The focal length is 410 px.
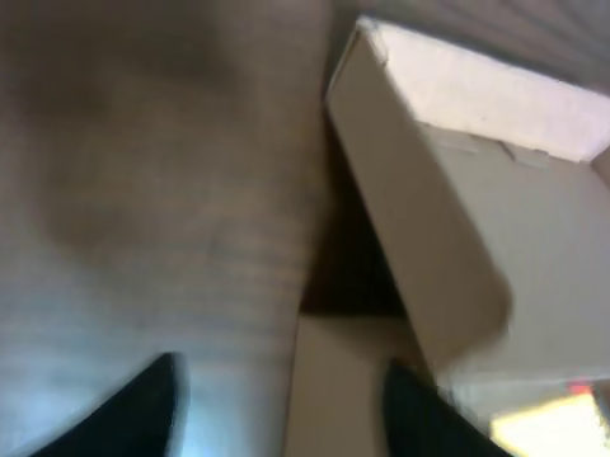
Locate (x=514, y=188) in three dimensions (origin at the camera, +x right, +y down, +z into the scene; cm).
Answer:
(10.5, -2.0, 21.4)

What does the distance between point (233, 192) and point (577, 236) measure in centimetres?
16.9

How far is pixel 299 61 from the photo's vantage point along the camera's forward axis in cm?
19.7

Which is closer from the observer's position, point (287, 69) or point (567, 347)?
point (567, 347)

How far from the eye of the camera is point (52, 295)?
157 millimetres

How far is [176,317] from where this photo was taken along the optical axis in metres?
0.179

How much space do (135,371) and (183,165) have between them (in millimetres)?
91

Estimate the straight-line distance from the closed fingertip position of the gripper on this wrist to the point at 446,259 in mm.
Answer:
63

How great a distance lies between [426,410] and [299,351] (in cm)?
14.1

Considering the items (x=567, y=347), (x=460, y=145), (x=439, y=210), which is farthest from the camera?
(x=460, y=145)

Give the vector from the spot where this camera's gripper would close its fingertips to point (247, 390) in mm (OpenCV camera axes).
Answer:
(-21, 44, 102)

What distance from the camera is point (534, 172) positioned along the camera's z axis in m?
0.237

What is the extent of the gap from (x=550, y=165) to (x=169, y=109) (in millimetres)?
217

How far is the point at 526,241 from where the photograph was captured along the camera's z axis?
0.187 m

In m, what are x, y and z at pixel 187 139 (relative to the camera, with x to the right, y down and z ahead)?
(-0.051, -0.039, 0.176)

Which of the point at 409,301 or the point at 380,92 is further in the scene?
the point at 380,92

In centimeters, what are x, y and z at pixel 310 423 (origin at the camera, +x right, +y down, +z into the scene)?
(0.2, 8.9, 18.8)

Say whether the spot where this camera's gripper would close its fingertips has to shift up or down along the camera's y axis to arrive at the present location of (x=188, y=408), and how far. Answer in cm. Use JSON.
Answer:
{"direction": "down", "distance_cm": 4.8}

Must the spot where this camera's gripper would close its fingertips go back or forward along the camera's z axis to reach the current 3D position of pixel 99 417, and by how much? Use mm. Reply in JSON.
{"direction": "back", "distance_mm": 33}

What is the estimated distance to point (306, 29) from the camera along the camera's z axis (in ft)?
0.647

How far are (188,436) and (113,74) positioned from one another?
0.530 ft

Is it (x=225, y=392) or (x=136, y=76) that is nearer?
(x=136, y=76)

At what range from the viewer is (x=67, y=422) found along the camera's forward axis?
16.2 cm

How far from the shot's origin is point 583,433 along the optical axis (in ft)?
0.519

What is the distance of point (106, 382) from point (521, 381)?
0.157m

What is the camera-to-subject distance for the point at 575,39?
284mm

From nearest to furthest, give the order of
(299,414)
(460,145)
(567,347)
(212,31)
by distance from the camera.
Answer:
(567,347) < (212,31) < (299,414) < (460,145)
